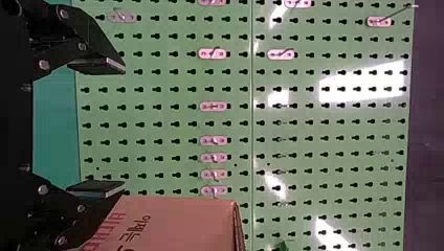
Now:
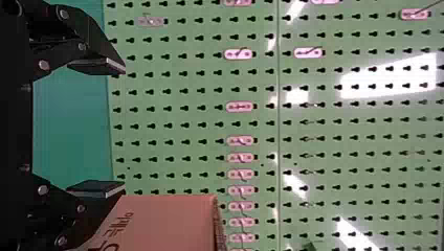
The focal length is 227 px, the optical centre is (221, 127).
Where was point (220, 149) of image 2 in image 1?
[193, 148]
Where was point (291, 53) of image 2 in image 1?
[265, 55]
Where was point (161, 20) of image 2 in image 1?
[134, 16]
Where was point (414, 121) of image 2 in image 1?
[379, 123]
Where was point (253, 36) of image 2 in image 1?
[228, 36]
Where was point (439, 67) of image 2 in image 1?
[401, 72]
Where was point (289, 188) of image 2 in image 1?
[262, 188]
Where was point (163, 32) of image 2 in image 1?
[136, 29]
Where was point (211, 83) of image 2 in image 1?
[184, 82]
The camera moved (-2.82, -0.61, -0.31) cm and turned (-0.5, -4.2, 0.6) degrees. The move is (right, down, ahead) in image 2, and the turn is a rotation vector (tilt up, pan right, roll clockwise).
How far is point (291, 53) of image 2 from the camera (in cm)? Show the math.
In image 1: (265, 55)
Lens distortion: small
Without the rotation = (265, 55) rotated by (0.5, 4.2, -0.6) degrees = (282, 51)
Disparity in x = 282 - 291 = -9 px, too small to triangulate
Depth: about 63.1 cm
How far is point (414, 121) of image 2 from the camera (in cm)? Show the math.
In image 1: (379, 123)
Lens distortion: small
Without the rotation = (379, 123) rotated by (0.5, 4.2, -0.6) degrees = (405, 119)
Disparity in x = 405 - 414 = -9 px, too small to triangulate
Depth: about 65.0 cm
